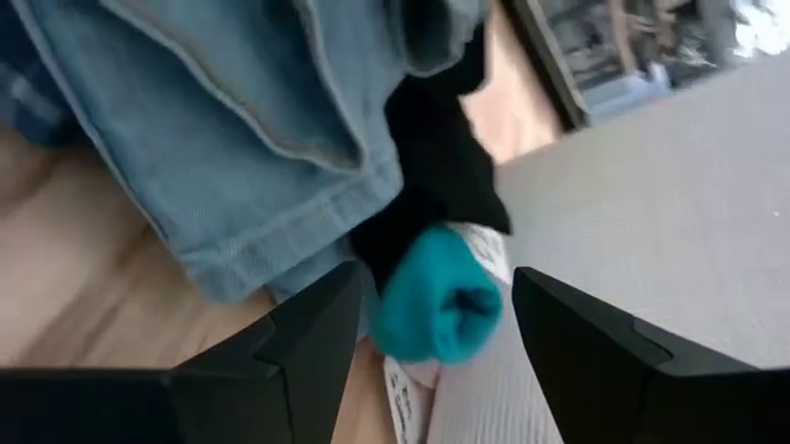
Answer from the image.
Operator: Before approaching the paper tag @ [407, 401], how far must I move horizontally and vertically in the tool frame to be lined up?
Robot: 0.3 centimetres to the left and 10.2 centimetres down
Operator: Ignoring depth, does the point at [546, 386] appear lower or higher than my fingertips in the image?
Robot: Lower
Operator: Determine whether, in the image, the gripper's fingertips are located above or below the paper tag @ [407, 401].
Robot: Above
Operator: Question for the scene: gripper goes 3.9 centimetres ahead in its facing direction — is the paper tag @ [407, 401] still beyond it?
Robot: Yes
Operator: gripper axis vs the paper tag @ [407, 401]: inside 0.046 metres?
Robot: No
